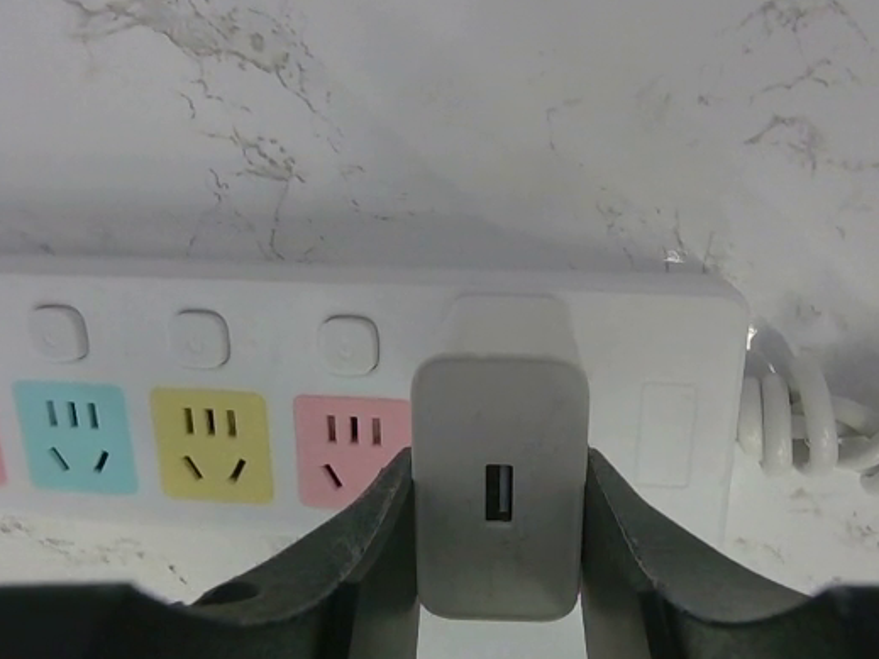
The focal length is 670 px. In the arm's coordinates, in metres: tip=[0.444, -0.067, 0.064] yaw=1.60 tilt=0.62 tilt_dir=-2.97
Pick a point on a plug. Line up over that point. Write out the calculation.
Plug: at (497, 454)
Going straight down, the gripper lands at: (501, 464)
Error right in the image ≈ 0.002 m
Error up in the image ≈ 0.011 m
Image right, in the arm's axes = (cos(yaw), sin(yaw)) = (cos(1.60), sin(1.60)) = (-0.029, 1.000)
Image up, in the arm's axes = (-sin(yaw), cos(yaw)) = (-1.000, -0.029)
Move = error right × image right + error up × image up = 0.002 × (-0.029, 1.000) + 0.011 × (-1.000, -0.029) = (-0.011, 0.002) m
Target = tip + move = (0.444, -0.067) + (-0.011, 0.002) = (0.433, -0.065) m
Distance to move = √((-0.011)² + 0.002²) = 0.011 m
Lined up to begin with (within 0.02 m)? 0.011 < 0.02, so yes
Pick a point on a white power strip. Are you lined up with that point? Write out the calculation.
White power strip: at (683, 405)
Going straight down, the gripper lands at: (501, 464)
Error right in the image ≈ 0.046 m
Error up in the image ≈ 0.003 m
Image right, in the arm's axes = (cos(yaw), sin(yaw)) = (cos(1.60), sin(1.60)) = (-0.029, 1.000)
Image up, in the arm's axes = (-sin(yaw), cos(yaw)) = (-1.000, -0.029)
Move = error right × image right + error up × image up = 0.046 × (-0.029, 1.000) + 0.003 × (-1.000, -0.029) = (-0.004, 0.046) m
Target = tip + move = (0.444, -0.067) + (-0.004, 0.046) = (0.440, -0.021) m
Distance to move = √((-0.004)² + 0.046²) = 0.046 m
Lined up (within 0.02 m)? 0.046 ≥ 0.02, so no
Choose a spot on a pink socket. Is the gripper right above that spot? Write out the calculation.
Pink socket: at (351, 449)
Going straight down, the gripper lands at: (501, 464)
Error right in the image ≈ -0.046 m
Error up in the image ≈ -0.011 m (measured in the arm's xy plane; from this camera angle, the point appears above the landing spot)
Image right, in the arm's axes = (cos(yaw), sin(yaw)) = (cos(1.60), sin(1.60)) = (-0.029, 1.000)
Image up, in the arm's axes = (-sin(yaw), cos(yaw)) = (-1.000, -0.029)
Move = error right × image right + error up × image up = -0.046 × (-0.029, 1.000) + (-0.011) × (-1.000, -0.029) = (0.012, -0.046) m
Target = tip + move = (0.444, -0.067) + (0.012, -0.046) = (0.456, -0.113) m
Distance to move = √(0.012² + (-0.046)²) = 0.048 m
Lined up (within 0.02 m)? 0.048 ≥ 0.02, so no
